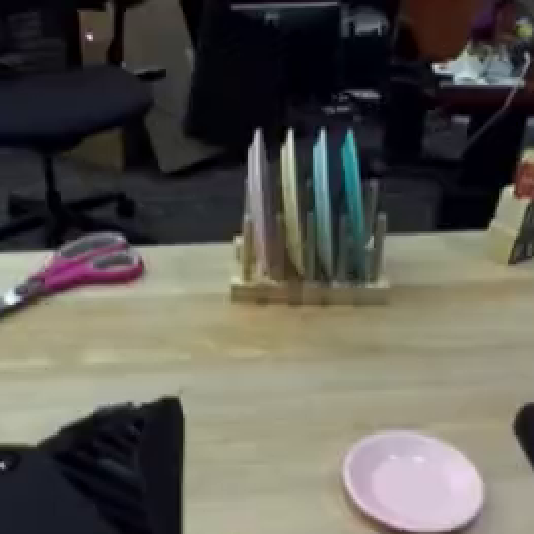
Find the true width of the pink plate. I need it in millimeters. A rough figure will do. Just the number. Answer: 77
The pink plate is how far from the camera? I need it in millimeters. A rough figure will do. Just the number. Answer: 434
